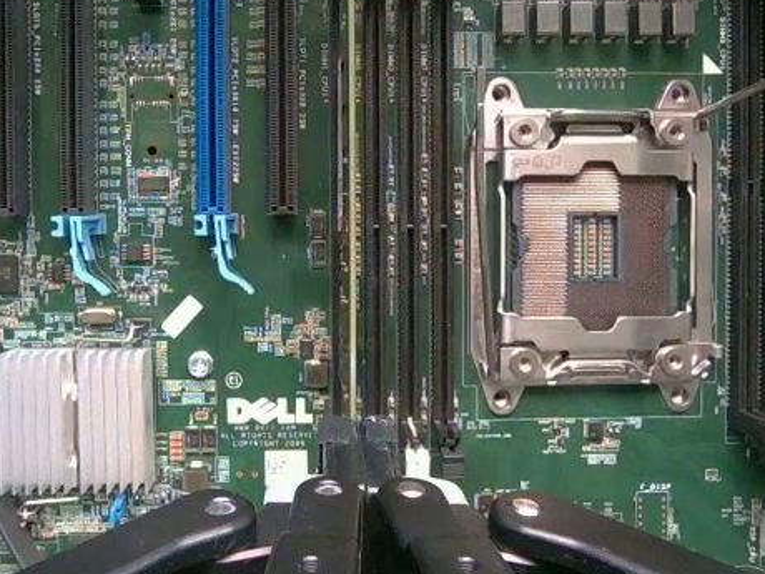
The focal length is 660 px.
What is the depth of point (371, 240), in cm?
19.9
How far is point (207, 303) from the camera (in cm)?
20.1
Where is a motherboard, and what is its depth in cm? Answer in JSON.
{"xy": [411, 39], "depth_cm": 19.9}
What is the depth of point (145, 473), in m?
0.19
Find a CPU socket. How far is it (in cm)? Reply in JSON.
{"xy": [589, 202], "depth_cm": 20.0}
